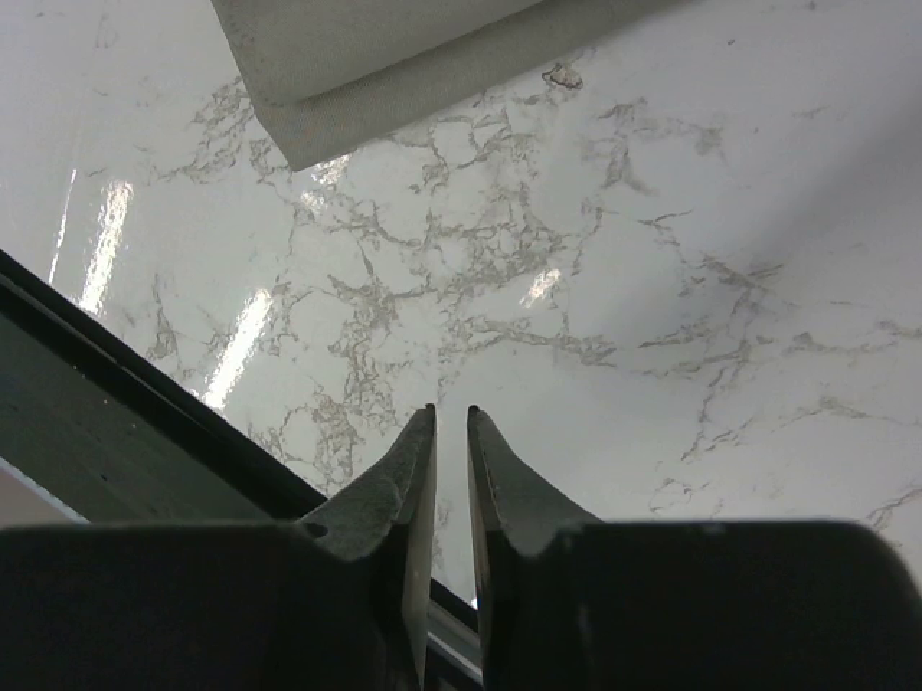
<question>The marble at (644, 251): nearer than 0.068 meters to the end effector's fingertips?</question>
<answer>no</answer>
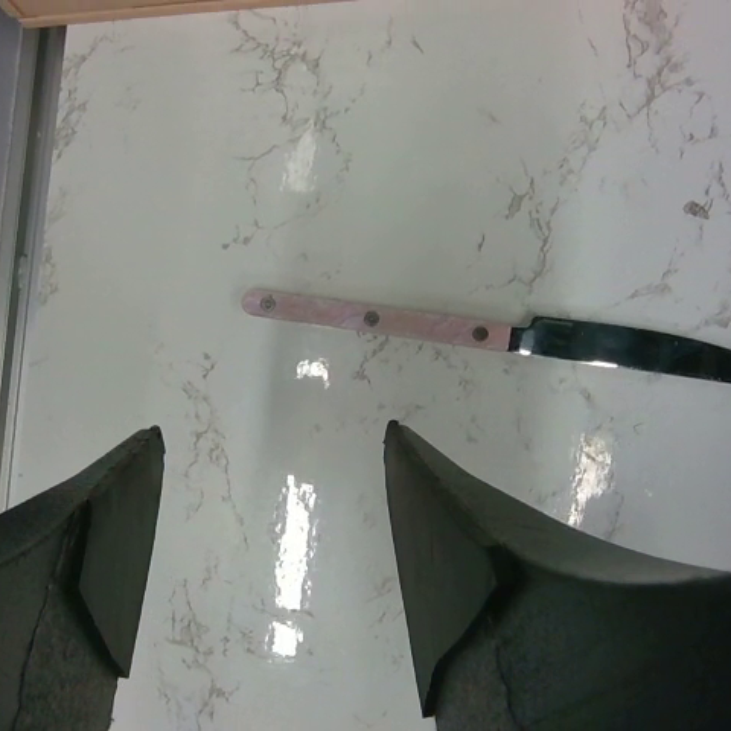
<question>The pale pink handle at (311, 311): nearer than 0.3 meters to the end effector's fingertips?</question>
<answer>yes</answer>
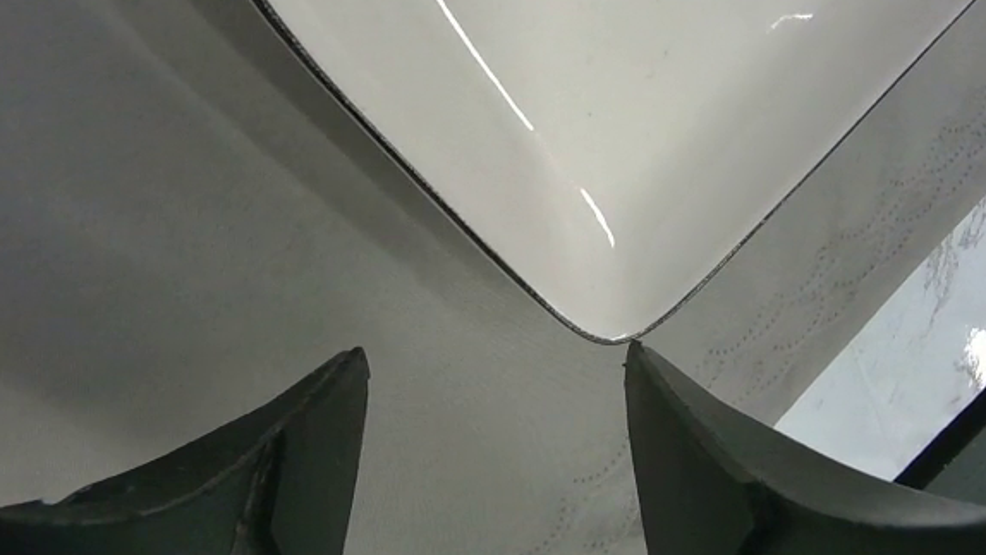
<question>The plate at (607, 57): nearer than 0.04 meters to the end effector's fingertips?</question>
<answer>no</answer>
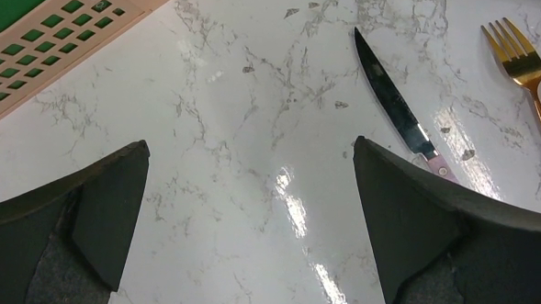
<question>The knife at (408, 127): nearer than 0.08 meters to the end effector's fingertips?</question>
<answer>no</answer>
